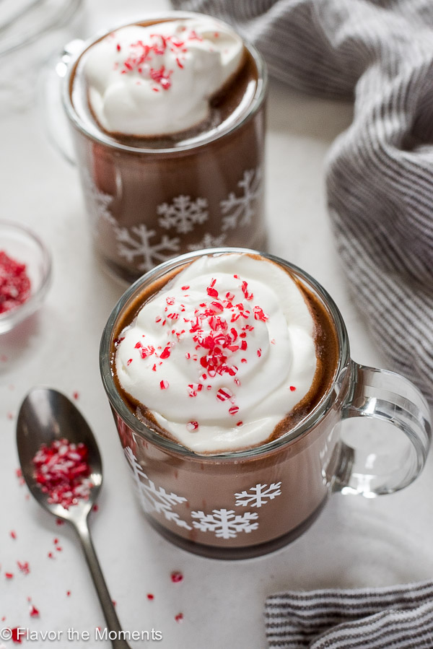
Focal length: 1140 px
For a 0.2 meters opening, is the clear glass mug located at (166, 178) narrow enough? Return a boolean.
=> true
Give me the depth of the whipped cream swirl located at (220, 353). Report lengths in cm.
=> roughly 37.9 centimeters
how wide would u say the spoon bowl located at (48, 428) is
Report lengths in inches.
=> roughly 1.2 inches
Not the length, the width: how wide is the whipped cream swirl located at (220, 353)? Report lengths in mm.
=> roughly 66 millimeters
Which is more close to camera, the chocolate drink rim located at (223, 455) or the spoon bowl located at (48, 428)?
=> the chocolate drink rim
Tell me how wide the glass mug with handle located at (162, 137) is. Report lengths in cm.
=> roughly 8.3 centimeters
